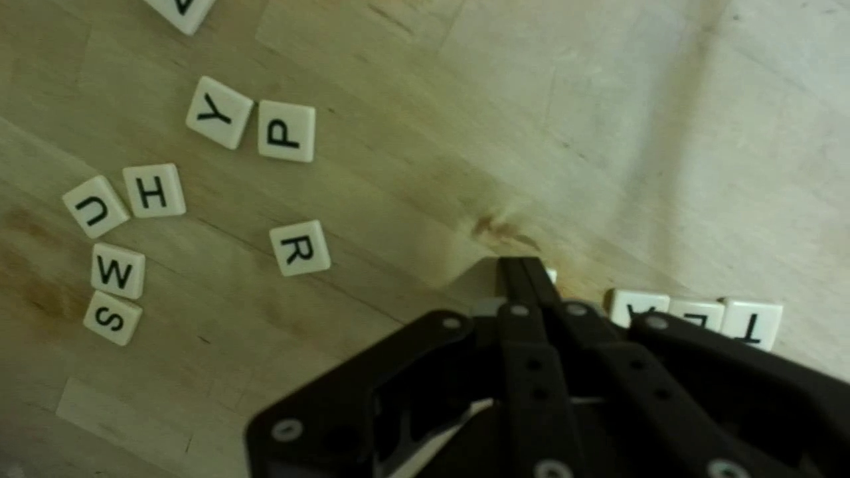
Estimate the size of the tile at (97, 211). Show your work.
True size ≈ 1.9 cm
Endpoints: (81, 184), (109, 230)
Apparent size = √((109 − 81)² + (230 − 184)²) = 54 px
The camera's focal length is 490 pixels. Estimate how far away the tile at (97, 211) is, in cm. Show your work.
Depth = focal length × true size ÷ apparent size = 490 × 1.9 ÷ 54 = 17.2 cm
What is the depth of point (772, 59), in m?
0.149
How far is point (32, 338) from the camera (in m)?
0.206
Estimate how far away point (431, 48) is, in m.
0.157
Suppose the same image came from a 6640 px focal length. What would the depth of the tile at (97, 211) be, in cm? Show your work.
Depth = focal length × true size ÷ apparent size = 6640 × 1.9 ÷ 54 = 233.6 cm
